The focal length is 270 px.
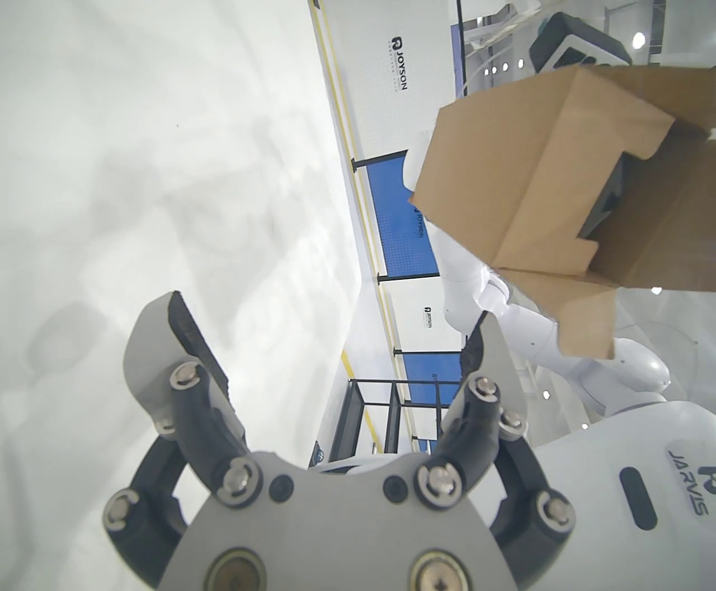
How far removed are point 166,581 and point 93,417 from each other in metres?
0.13

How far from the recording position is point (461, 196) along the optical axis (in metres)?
0.15

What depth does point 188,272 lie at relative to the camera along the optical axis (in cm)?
19.5

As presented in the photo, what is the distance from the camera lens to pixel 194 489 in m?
0.19

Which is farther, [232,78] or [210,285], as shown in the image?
[232,78]

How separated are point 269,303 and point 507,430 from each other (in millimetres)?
260

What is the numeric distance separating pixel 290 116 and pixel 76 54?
10.92 inches

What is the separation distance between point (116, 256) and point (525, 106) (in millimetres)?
217

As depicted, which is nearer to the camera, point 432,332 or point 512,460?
point 512,460

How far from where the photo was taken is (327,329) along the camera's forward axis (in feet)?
1.54

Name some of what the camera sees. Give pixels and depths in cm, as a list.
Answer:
- carton (519, 184): 10.8 cm

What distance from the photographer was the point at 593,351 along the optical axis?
13.2 cm

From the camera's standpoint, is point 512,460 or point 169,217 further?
point 169,217

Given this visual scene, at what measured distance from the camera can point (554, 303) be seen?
11.3cm

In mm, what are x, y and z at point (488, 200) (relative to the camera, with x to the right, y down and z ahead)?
(71, -49, 128)

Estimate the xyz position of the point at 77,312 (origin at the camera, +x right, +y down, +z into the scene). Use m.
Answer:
(-0.132, 0.006, 0.126)

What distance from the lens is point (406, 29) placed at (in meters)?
2.07

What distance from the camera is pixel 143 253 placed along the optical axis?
16.2 cm
